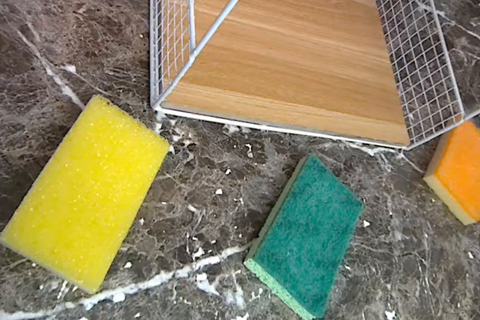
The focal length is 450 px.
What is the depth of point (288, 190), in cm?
39.6
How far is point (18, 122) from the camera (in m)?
0.324
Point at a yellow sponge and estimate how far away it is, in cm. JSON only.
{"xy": [69, 224], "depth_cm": 29.4}
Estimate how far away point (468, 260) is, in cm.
49.3
